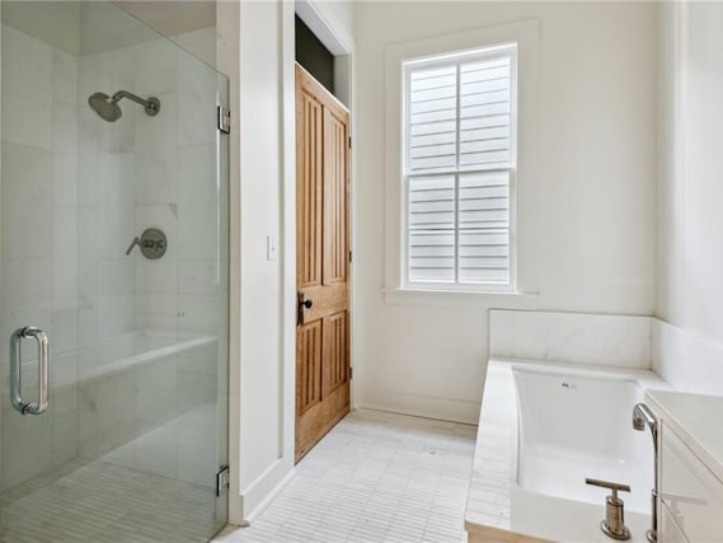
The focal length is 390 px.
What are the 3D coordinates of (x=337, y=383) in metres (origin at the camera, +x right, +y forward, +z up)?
(-0.16, 2.65, -0.76)

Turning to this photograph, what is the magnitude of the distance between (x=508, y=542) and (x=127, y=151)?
1.78 meters

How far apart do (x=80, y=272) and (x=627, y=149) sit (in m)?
2.77

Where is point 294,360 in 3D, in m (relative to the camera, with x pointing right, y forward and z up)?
(-0.35, 2.04, -0.46)

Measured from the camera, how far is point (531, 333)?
245 cm

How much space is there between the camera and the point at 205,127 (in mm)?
1612

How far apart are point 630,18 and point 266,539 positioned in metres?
3.27

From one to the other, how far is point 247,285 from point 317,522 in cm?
104

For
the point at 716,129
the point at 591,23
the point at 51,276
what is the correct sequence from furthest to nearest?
the point at 591,23 → the point at 716,129 → the point at 51,276

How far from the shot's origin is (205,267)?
163 cm

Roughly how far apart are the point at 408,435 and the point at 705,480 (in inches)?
80.0

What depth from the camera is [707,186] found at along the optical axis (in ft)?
5.35

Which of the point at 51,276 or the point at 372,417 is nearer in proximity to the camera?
the point at 51,276

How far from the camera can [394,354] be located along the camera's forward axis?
280cm

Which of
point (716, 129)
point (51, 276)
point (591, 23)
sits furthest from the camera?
point (591, 23)

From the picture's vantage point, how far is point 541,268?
2.43 meters

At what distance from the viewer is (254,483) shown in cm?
172

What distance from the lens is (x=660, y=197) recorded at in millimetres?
2148

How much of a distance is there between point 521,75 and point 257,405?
2.45m

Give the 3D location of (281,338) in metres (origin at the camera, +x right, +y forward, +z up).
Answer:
(-0.39, 1.94, -0.33)

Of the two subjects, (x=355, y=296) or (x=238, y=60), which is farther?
(x=355, y=296)

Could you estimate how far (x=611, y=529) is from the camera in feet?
3.02

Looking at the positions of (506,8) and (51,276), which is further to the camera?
(506,8)
